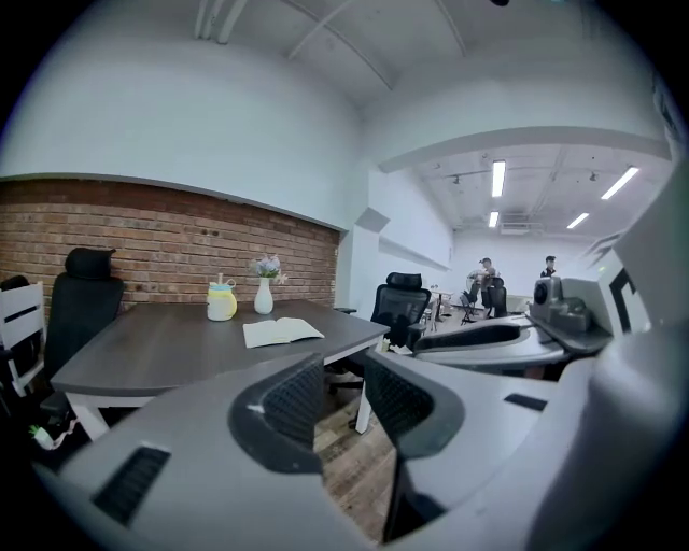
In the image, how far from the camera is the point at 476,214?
452.2 centimetres

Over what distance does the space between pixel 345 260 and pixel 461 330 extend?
148.1cm

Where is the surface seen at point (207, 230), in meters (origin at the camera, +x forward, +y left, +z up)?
(0.823, 0.878, 0.278)

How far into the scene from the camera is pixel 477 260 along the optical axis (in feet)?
15.558

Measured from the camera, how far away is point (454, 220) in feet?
16.673

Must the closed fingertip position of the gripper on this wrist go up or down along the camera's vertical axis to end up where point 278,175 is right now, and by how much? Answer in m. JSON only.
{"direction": "up", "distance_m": 0.762}

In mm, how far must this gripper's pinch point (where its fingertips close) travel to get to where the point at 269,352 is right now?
485

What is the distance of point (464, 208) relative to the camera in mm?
4317

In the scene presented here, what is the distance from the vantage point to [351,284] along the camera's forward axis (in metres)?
1.549

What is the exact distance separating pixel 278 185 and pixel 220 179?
0.392 m

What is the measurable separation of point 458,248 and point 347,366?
608.1 centimetres

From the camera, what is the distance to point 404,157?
1.360 metres

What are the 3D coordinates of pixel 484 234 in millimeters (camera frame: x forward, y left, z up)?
(4609, -4822, 1431)

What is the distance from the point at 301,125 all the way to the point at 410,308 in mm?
1877

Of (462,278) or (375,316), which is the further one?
(462,278)

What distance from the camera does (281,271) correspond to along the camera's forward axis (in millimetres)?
1229

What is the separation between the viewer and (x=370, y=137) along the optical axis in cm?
154.7

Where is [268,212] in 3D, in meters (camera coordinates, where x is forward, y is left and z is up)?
(1.116, 0.590, 0.471)

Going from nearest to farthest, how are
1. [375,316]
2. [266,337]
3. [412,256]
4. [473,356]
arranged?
1. [473,356]
2. [266,337]
3. [375,316]
4. [412,256]

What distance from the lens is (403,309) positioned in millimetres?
1430

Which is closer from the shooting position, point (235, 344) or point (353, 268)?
point (235, 344)

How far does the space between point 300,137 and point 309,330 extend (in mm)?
1463

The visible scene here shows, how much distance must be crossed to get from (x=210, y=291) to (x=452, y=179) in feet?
14.422

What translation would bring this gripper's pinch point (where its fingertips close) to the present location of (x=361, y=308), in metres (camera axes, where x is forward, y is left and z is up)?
(1.562, -0.141, -0.296)

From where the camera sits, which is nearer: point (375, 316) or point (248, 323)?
point (248, 323)

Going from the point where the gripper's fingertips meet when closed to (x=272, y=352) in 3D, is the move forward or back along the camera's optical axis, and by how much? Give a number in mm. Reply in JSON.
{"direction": "forward", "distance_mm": 362}

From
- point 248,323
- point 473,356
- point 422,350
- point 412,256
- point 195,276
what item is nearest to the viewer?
point 473,356
